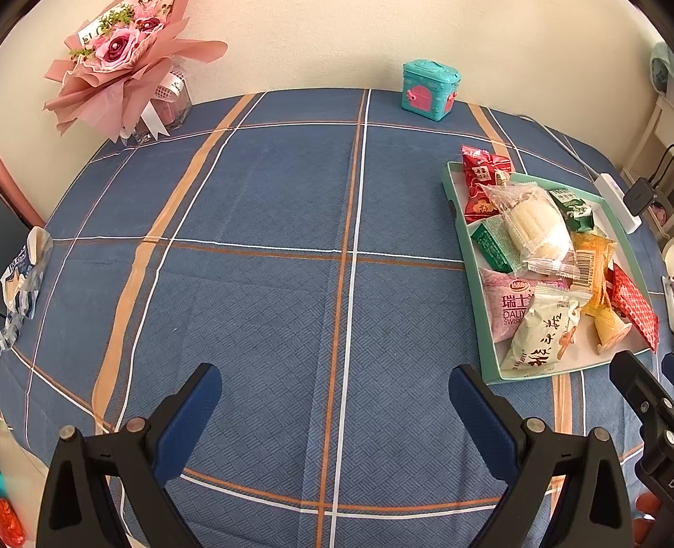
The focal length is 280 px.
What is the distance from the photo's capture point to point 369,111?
0.384m

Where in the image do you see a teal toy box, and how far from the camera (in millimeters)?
(429, 89), 332 millimeters

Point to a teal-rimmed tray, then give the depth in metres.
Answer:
(459, 217), 0.244 metres

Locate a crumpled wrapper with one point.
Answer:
(23, 280)

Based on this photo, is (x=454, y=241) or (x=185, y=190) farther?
(x=185, y=190)

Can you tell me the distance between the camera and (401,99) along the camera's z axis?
41.5 centimetres

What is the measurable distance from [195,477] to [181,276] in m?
0.187

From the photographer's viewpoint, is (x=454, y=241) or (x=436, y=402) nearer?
(x=436, y=402)

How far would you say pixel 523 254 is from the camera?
0.608 ft

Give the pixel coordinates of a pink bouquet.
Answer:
(123,54)

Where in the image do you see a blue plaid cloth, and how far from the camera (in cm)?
[267, 272], 24.4 cm

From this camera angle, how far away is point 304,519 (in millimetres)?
139

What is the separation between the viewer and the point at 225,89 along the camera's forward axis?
445 millimetres

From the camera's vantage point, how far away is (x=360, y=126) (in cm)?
35.7

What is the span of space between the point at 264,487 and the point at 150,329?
175 mm

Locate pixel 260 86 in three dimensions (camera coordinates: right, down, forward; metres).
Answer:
(-0.148, -0.375, 0.444)

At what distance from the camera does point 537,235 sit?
17.9 cm

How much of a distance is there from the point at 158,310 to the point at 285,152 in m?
0.244

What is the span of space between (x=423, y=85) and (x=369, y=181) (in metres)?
0.208

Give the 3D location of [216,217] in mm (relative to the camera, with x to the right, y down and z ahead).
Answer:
(-132, -63, 281)

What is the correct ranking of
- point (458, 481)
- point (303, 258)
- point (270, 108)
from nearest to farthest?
point (458, 481), point (303, 258), point (270, 108)

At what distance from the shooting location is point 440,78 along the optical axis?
0.307 m
